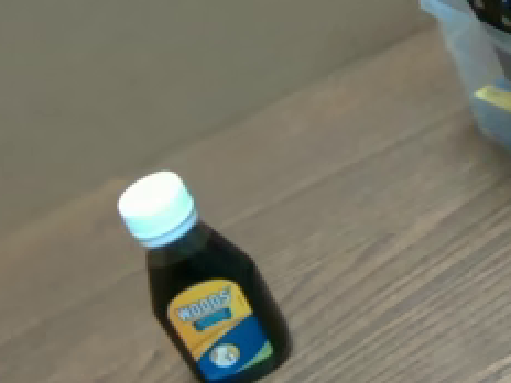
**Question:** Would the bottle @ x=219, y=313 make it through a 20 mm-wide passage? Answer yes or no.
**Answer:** no

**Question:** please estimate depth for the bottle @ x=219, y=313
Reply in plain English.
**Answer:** The bottle @ x=219, y=313 has a depth from the camera of 326 mm.

